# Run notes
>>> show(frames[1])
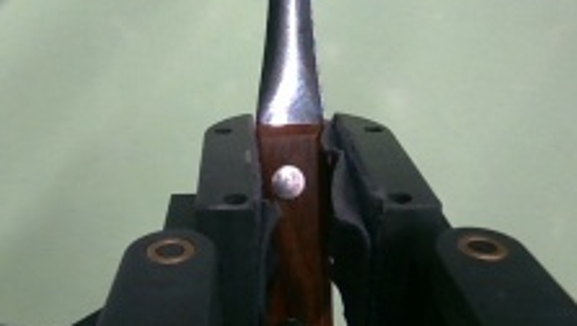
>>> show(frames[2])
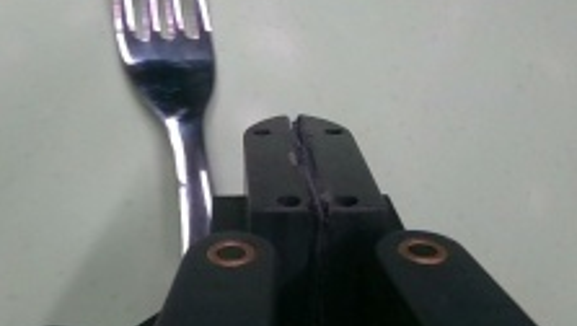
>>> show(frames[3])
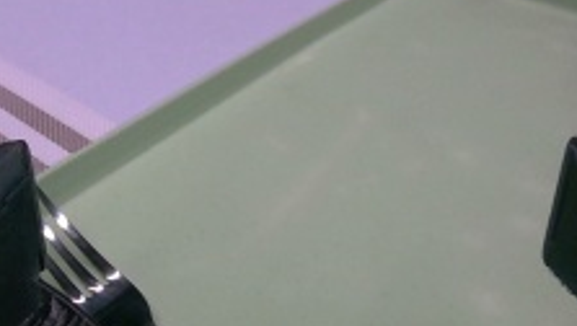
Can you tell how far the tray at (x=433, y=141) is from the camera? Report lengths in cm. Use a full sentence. The z-distance from the camera to the tray at (x=433, y=141) is 25.4 centimeters.
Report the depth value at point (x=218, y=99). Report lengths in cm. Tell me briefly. The scene depth at point (x=218, y=99) is 26.0 centimeters.
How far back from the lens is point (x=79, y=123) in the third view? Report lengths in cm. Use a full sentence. From the look of it, point (x=79, y=123) in the third view is 24.6 centimeters from the camera.
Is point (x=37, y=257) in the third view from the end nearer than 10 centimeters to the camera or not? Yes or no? No.
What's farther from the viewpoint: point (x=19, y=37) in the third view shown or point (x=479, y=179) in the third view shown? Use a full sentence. Between point (x=19, y=37) in the third view shown and point (x=479, y=179) in the third view shown, the object deeper in the scene is point (x=19, y=37) in the third view shown.
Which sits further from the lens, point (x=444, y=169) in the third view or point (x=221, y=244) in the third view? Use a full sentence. Comparing point (x=444, y=169) in the third view and point (x=221, y=244) in the third view, the more distant object is point (x=444, y=169) in the third view.
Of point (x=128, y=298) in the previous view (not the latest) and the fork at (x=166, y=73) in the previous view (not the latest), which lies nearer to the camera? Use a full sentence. Of point (x=128, y=298) in the previous view (not the latest) and the fork at (x=166, y=73) in the previous view (not the latest), the shallower in depth is point (x=128, y=298) in the previous view (not the latest).
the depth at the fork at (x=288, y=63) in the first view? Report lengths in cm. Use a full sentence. The distance between the camera and the fork at (x=288, y=63) in the first view comes out to 10.9 centimeters.
